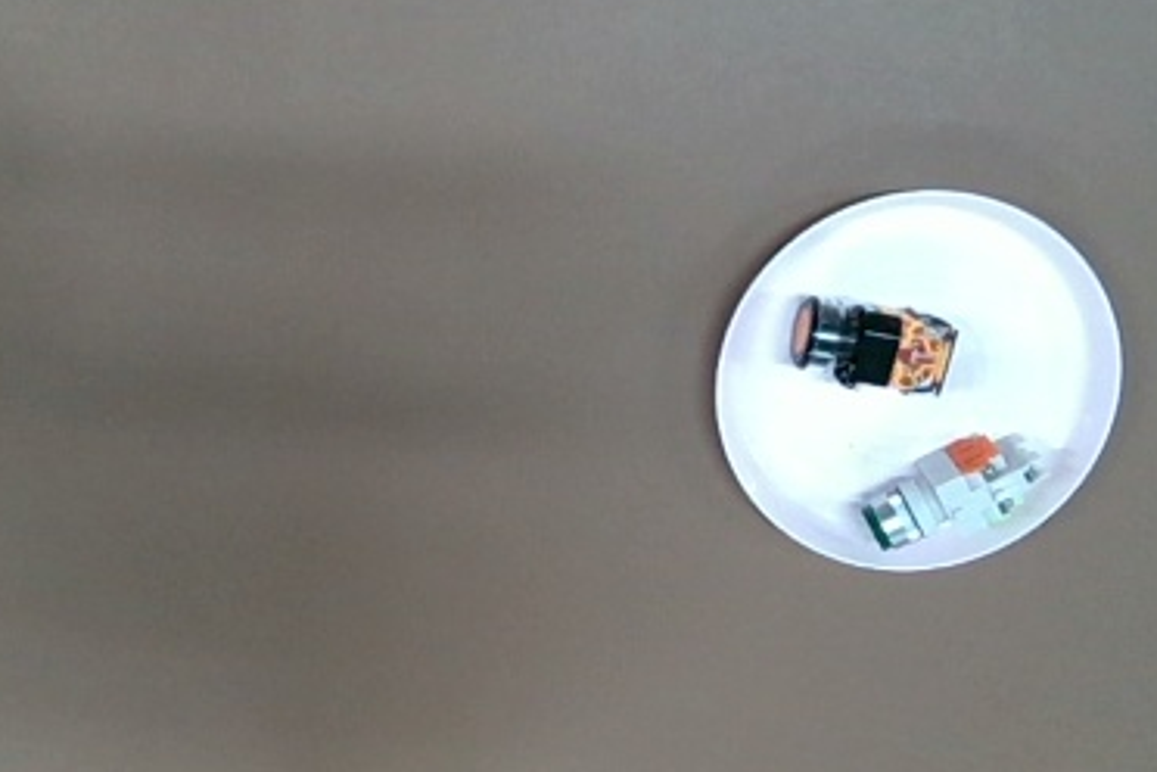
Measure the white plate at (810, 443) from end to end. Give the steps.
Actual size ≈ 18.6 cm
Edge pixels: (716, 379), (1121, 379)
Size in the image = 1121 - 716 = 405 px
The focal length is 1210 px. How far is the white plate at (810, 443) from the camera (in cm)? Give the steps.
Distance = focal length * actual size / size in the image = 1210 * 18.6 / 405 = 55.6 cm
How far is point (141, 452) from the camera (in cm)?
62.7
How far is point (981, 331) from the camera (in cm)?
56.3
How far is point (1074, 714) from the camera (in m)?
0.618
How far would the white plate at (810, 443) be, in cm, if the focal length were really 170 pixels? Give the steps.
Distance = focal length * actual size / size in the image = 170 * 18.6 / 405 = 7.8 cm
